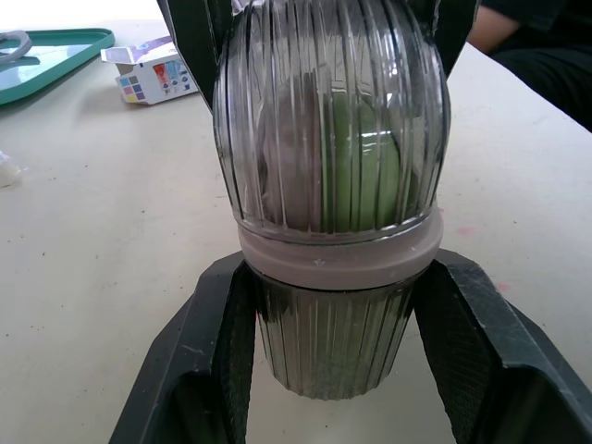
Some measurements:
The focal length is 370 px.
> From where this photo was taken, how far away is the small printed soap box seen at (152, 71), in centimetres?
29.3
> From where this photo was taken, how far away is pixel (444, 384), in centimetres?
7.2
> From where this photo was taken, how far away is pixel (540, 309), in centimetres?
14.2
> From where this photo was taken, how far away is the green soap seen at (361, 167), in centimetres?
5.9
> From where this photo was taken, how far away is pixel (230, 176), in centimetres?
6.6
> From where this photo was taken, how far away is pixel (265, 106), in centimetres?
6.0
